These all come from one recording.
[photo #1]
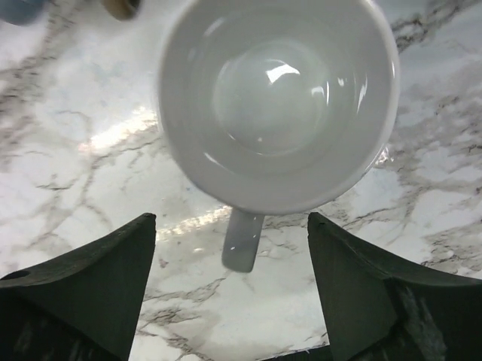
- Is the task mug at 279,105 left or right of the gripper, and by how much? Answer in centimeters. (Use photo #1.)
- Right by 3.0 cm.
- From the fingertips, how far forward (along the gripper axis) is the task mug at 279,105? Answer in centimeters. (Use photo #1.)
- 7.8 cm.
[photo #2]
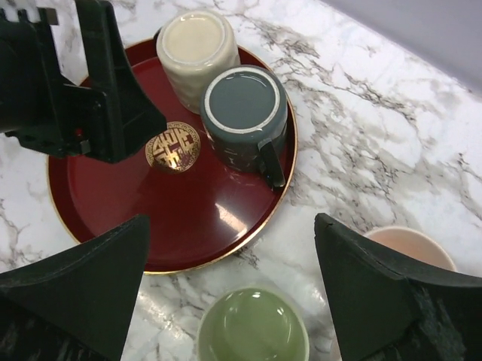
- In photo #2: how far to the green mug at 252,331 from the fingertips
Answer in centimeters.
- 15.4 cm.
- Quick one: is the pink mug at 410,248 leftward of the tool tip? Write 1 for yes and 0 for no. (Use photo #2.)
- 0
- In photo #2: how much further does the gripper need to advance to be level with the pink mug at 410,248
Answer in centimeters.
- 3.1 cm.
